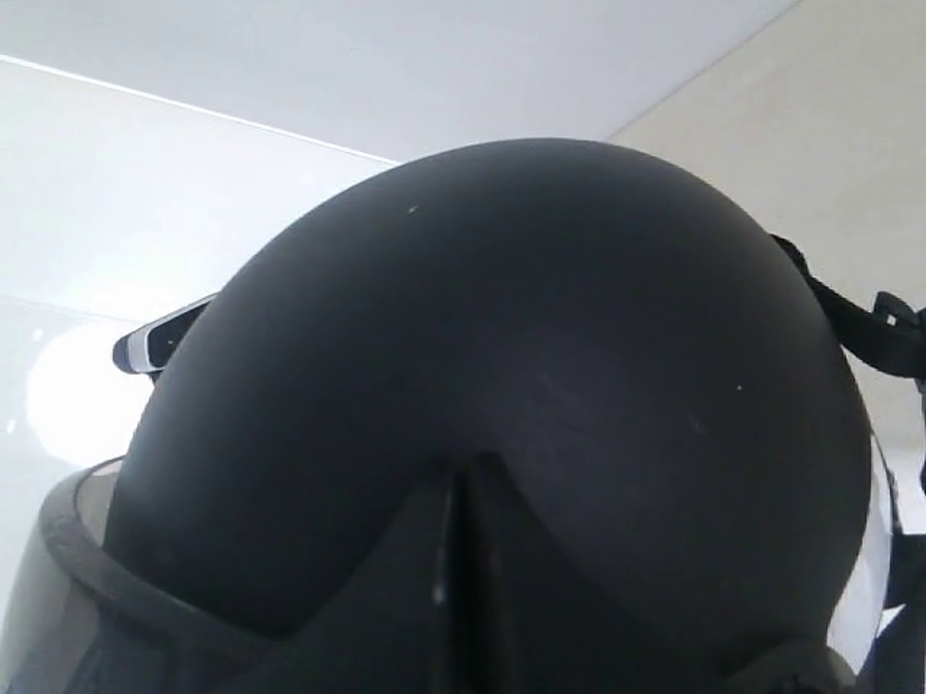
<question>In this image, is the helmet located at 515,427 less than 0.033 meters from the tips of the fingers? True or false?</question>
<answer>True.</answer>
